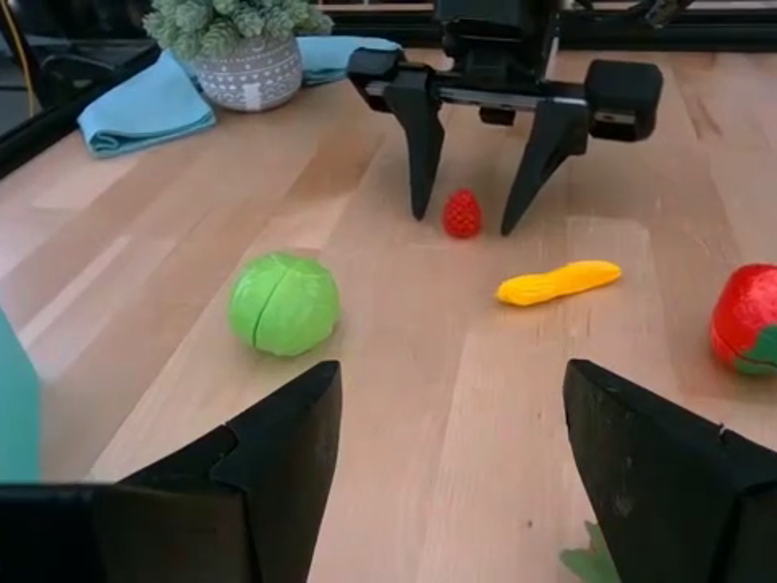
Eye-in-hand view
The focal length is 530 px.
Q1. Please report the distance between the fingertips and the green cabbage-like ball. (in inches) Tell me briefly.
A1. 5 inches from the fingertips.

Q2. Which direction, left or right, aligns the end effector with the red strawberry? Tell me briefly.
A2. Right!

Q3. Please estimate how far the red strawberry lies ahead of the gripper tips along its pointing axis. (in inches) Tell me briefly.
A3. 4 inches more.

